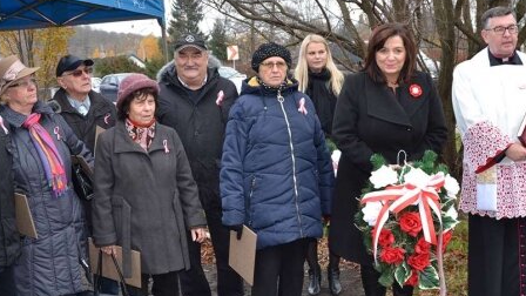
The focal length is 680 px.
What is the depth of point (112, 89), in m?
6.375
